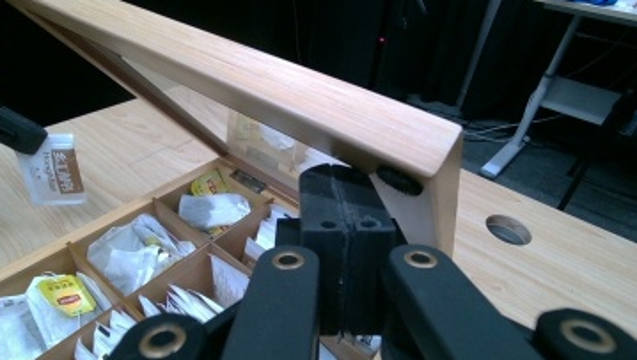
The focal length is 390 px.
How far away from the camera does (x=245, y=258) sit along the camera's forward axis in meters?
0.291

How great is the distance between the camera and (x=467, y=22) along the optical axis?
6.689 ft

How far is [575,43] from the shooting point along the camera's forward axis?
73.89 inches

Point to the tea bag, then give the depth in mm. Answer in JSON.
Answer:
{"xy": [54, 169], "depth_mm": 328}

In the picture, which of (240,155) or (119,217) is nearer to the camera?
(119,217)

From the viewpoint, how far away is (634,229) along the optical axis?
5.360 feet

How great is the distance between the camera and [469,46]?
82.44 inches

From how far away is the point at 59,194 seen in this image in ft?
1.113

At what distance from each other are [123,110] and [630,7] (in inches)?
67.21

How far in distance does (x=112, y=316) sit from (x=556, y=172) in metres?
2.097

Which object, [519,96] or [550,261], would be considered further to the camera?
[519,96]

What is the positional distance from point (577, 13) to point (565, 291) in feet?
4.825

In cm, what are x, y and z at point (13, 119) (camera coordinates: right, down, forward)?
(-24.9, -4.9, 29.9)

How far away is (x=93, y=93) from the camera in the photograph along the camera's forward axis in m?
1.030

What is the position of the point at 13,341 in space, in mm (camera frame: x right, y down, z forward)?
(-179, 95, 219)

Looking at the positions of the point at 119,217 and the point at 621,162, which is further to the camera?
the point at 621,162

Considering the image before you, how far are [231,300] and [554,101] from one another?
199.2cm

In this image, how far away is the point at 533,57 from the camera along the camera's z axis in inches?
81.22

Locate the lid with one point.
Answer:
(215, 66)
